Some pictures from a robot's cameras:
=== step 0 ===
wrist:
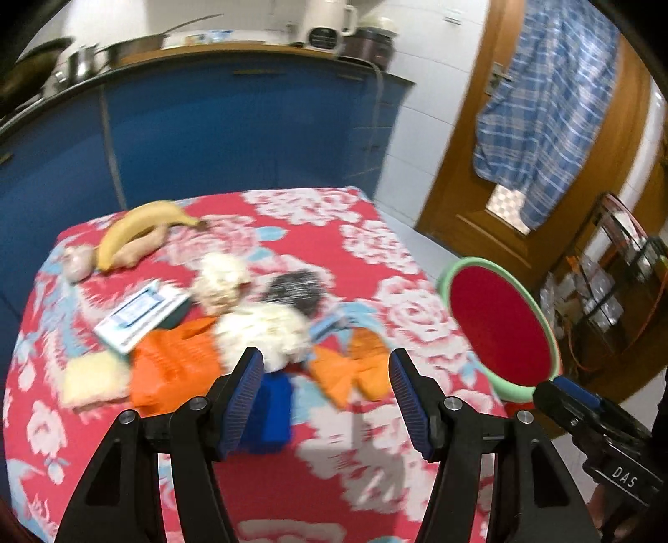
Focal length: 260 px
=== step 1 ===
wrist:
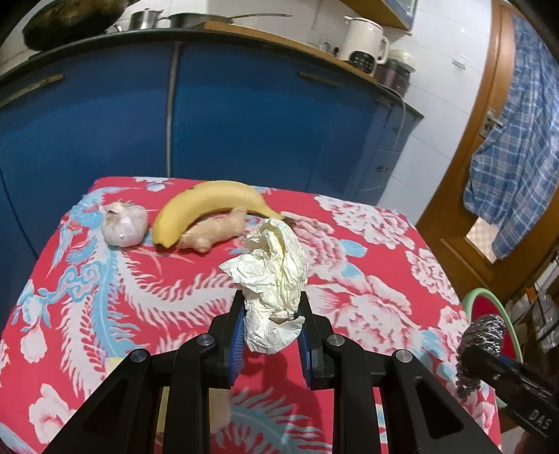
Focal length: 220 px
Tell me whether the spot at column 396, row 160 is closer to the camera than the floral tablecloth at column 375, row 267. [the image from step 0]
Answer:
No
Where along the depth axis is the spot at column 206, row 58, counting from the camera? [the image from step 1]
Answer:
12.5 inches
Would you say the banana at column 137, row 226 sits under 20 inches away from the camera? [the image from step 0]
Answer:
Yes
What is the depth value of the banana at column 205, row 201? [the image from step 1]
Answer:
9.5 inches
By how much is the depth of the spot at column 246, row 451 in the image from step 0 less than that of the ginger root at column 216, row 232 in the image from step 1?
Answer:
2.8 inches
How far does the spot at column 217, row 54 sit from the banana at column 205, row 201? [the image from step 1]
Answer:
12.5 inches
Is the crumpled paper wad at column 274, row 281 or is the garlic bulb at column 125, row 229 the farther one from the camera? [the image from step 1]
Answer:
The garlic bulb
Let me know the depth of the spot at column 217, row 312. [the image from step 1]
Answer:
6.6 inches
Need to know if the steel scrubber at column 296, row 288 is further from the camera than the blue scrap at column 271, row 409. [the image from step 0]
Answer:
Yes
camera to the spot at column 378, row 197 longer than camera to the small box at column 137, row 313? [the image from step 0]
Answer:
Yes
